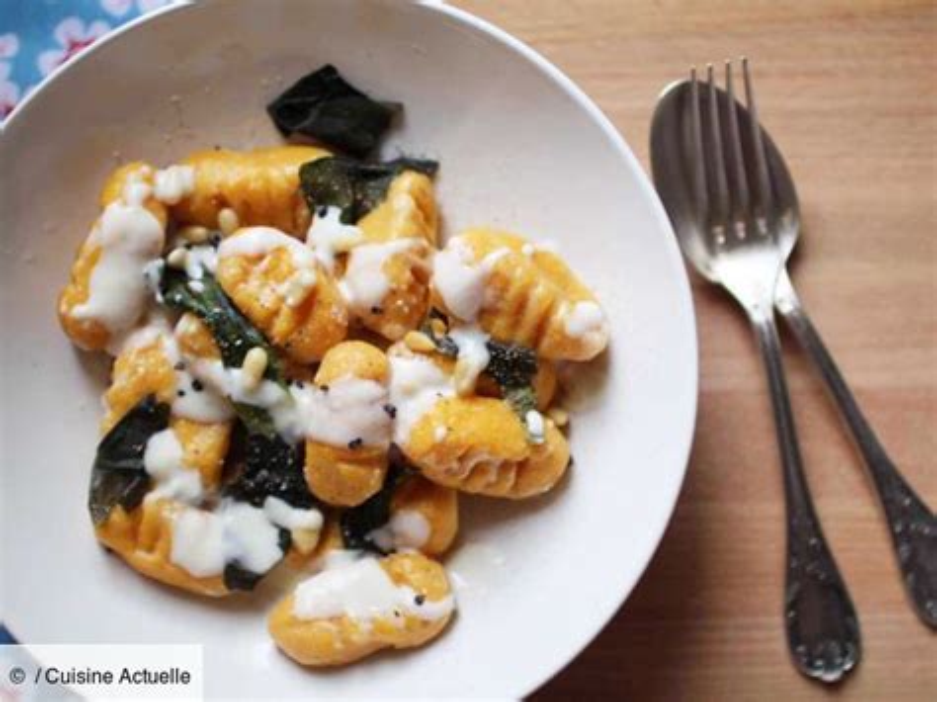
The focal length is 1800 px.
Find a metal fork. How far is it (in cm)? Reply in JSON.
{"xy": [752, 273], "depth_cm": 55.5}
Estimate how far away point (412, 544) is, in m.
0.527
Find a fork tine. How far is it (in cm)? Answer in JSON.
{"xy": [736, 155], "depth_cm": 55.7}
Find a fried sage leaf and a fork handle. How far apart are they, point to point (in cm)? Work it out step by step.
Fried sage leaf: pixel (224, 335), depth ~ 52.3 cm
Fork handle: pixel (805, 546), depth ~ 54.5 cm
Gap in the image plane ~ 18.5 cm
Depth gap = 54.5 - 52.3 = 2.2 cm
Straight-line distance = sqrt(gap in the image plane**2 + depth gap**2) = sqrt(18.5**2 + 2.2**2) = 18.6 cm
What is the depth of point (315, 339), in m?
0.519
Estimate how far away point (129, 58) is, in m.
0.531
